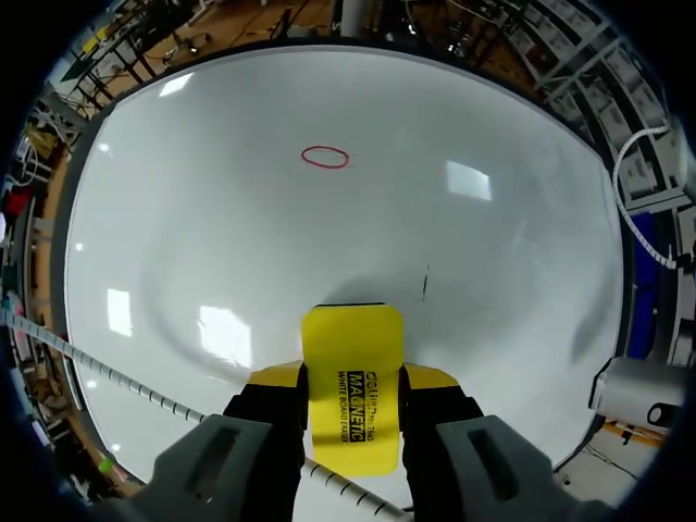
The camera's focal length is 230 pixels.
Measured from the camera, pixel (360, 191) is 149 millimetres away.
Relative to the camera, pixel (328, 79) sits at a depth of 154 millimetres.
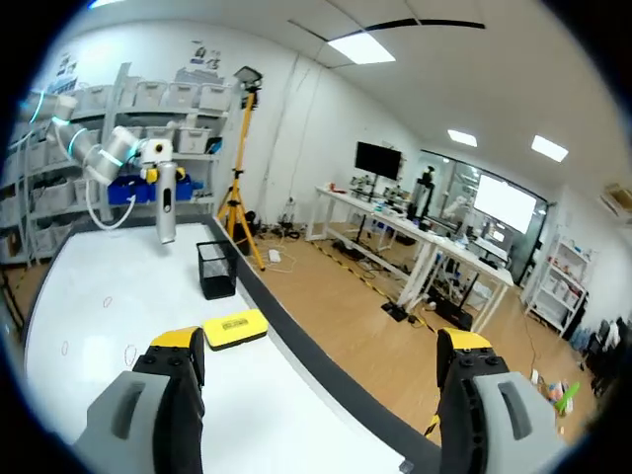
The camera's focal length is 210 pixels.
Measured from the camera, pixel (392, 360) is 1232 millimetres away.
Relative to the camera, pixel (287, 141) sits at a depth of 2605 millimetres.
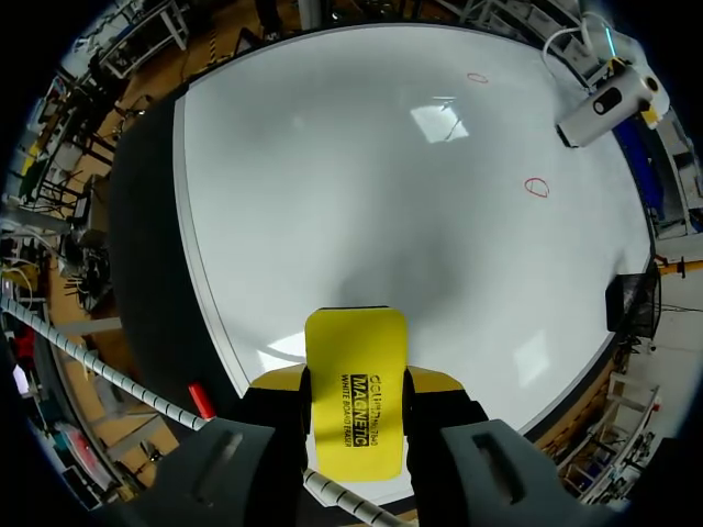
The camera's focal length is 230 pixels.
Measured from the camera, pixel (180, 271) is 170 millimetres away.
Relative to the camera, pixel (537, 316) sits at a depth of 177 millimetres.
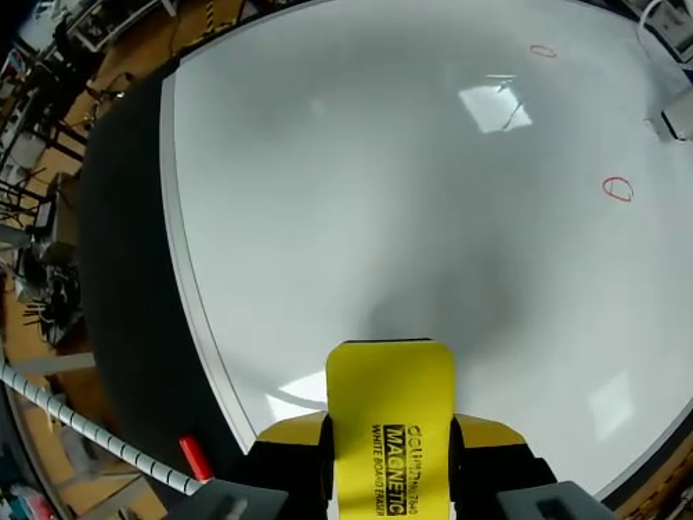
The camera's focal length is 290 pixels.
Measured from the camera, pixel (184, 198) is 201 millimetres away.
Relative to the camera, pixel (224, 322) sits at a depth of 180 millimetres.
